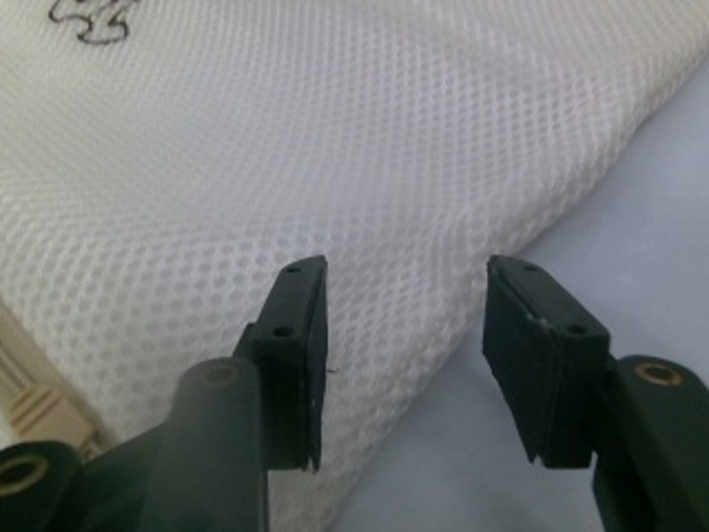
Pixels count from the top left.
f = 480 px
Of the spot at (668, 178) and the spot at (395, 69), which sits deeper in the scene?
the spot at (395, 69)
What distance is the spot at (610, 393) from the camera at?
6.7cm
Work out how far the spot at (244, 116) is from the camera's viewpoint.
17.2cm
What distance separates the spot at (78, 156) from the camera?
15.8cm
